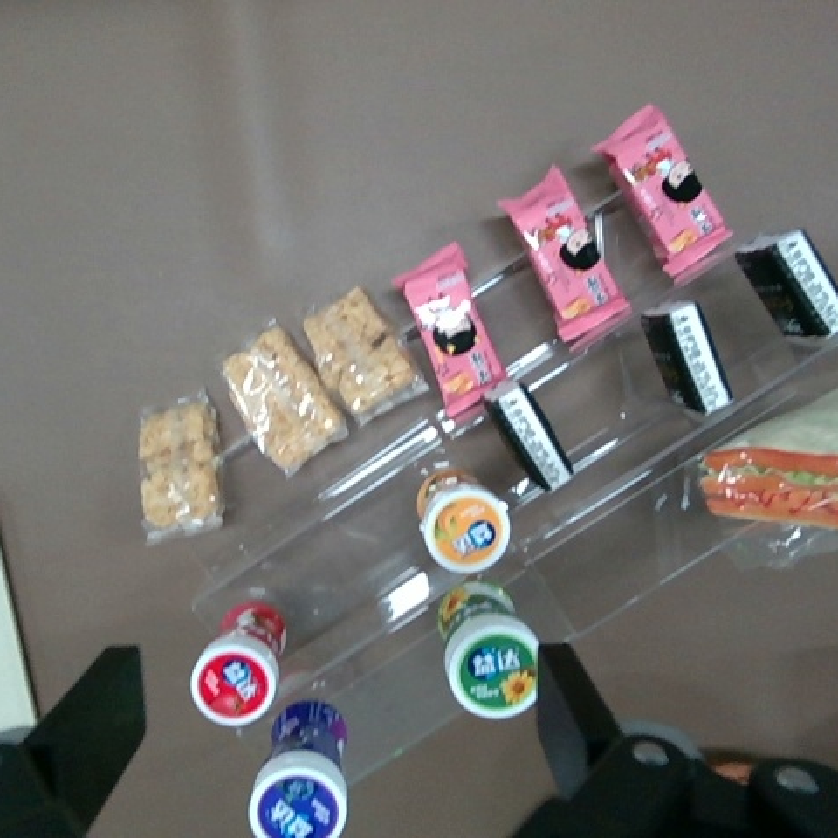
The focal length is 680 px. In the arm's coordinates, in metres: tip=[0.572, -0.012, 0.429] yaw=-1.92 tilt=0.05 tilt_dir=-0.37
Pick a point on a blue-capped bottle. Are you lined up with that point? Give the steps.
Blue-capped bottle: pixel (297, 796)
Going straight down, the gripper lands at: (379, 441)
Gap right in the image ≈ -0.045 m
Gap up in the image ≈ -0.174 m
Image right, in the arm's axes = (cos(yaw), sin(yaw)) = (cos(-1.92), sin(-1.92)) = (-0.342, -0.940)
Image up, in the arm's axes = (-sin(yaw), cos(yaw)) = (0.940, -0.342)
Move = gap right × image right + gap up × image up = -0.045 × (-0.342, -0.940) + (-0.174) × (0.940, -0.342) = (-0.148, 0.102) m
Goal = tip + move = (0.572, -0.012) + (-0.148, 0.102) = (0.424, 0.090) m
Length of the move = √((-0.148)² + 0.102²) = 0.180 m
Lined up (within 0.02 m)? 0.180 ≥ 0.02, so no
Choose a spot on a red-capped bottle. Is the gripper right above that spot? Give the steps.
Red-capped bottle: pixel (234, 676)
Going straight down, the gripper lands at: (379, 441)
Gap right in the image ≈ -0.093 m
Gap up in the image ≈ -0.133 m
Image right, in the arm's axes = (cos(yaw), sin(yaw)) = (cos(-1.92), sin(-1.92)) = (-0.342, -0.940)
Image up, in the arm's axes = (-sin(yaw), cos(yaw)) = (0.940, -0.342)
Move = gap right × image right + gap up × image up = -0.093 × (-0.342, -0.940) + (-0.133) × (0.940, -0.342) = (-0.093, 0.133) m
Goal = tip + move = (0.572, -0.012) + (-0.093, 0.133) = (0.479, 0.121) m
Length of the move = √((-0.093)² + 0.133²) = 0.162 m
Lined up (within 0.02 m)? 0.162 ≥ 0.02, so no
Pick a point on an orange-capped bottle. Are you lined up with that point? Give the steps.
Orange-capped bottle: pixel (463, 522)
Going straight down, the gripper lands at: (379, 441)
Gap right in the image ≈ 0.055 m
Gap up in the image ≈ -0.034 m
Image right, in the arm's axes = (cos(yaw), sin(yaw)) = (cos(-1.92), sin(-1.92)) = (-0.342, -0.940)
Image up, in the arm's axes = (-sin(yaw), cos(yaw)) = (0.940, -0.342)
Move = gap right × image right + gap up × image up = 0.055 × (-0.342, -0.940) + (-0.034) × (0.940, -0.342) = (-0.051, -0.040) m
Goal = tip + move = (0.572, -0.012) + (-0.051, -0.040) = (0.521, -0.052) m
Length of the move = √((-0.051)² + (-0.040)²) = 0.065 m
Lined up (within 0.02 m)? 0.065 ≥ 0.02, so no
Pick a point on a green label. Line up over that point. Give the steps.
Green label: pixel (494, 657)
Going straight down, the gripper lands at: (379, 441)
Gap right in the image ≈ 0.066 m
Gap up in the image ≈ -0.096 m
Image right, in the arm's axes = (cos(yaw), sin(yaw)) = (cos(-1.92), sin(-1.92)) = (-0.342, -0.940)
Image up, in the arm's axes = (-sin(yaw), cos(yaw)) = (0.940, -0.342)
Move = gap right × image right + gap up × image up = 0.066 × (-0.342, -0.940) + (-0.096) × (0.940, -0.342) = (-0.113, -0.029) m
Goal = tip + move = (0.572, -0.012) + (-0.113, -0.029) = (0.459, -0.041) m
Length of the move = √((-0.113)² + (-0.029)²) = 0.117 m
Lined up already (within 0.02 m)? 0.117 ≥ 0.02, so no
